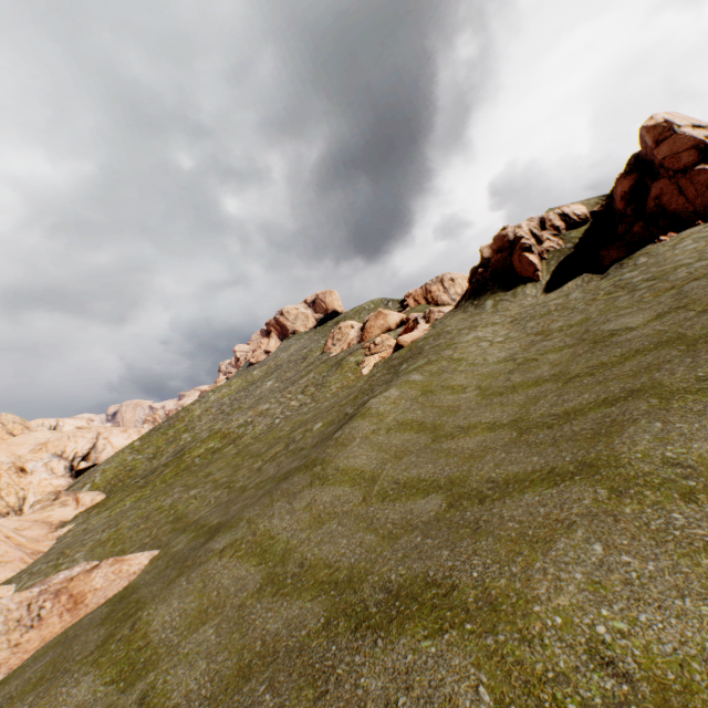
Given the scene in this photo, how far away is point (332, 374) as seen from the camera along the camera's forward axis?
173 feet

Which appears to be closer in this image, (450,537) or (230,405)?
(450,537)

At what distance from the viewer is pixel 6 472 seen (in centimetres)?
6006

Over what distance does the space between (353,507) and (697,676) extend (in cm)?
723

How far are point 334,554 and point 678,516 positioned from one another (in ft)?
18.9

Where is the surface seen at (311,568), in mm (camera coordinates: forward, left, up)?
(7266, 874, -4393)

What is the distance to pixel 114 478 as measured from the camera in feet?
196

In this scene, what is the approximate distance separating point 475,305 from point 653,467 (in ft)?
85.9

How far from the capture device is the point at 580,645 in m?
3.10

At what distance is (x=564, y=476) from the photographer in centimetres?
579

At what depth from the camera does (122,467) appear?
62.7 meters

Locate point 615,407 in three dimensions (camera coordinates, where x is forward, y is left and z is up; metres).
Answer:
(7.34, -5.42, -1.11)

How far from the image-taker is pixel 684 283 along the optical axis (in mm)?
13461

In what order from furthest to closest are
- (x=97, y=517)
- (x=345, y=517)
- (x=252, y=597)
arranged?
(x=97, y=517) > (x=345, y=517) > (x=252, y=597)

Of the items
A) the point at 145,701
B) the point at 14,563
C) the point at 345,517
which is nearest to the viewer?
the point at 145,701

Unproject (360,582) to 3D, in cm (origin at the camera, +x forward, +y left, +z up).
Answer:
(584, -10, -377)

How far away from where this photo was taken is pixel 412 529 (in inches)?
267

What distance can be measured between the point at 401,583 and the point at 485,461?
3.95 meters

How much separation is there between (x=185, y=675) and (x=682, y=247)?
87.6 ft

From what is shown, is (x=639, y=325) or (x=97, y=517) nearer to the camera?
(x=639, y=325)

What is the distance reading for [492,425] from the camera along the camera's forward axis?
10.4 meters

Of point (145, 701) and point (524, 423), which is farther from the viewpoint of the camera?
point (524, 423)

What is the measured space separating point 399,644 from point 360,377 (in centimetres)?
4358
